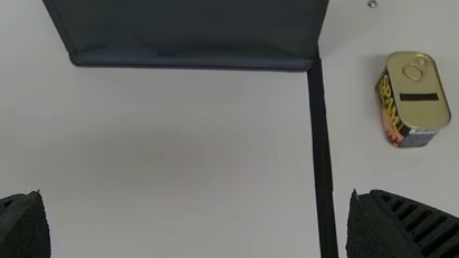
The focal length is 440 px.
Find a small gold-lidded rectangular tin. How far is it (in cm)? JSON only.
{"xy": [411, 95], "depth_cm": 46.6}
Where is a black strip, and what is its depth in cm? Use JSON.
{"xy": [319, 125], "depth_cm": 50.0}
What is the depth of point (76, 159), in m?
0.476
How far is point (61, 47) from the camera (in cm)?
53.9
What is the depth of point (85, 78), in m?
0.520
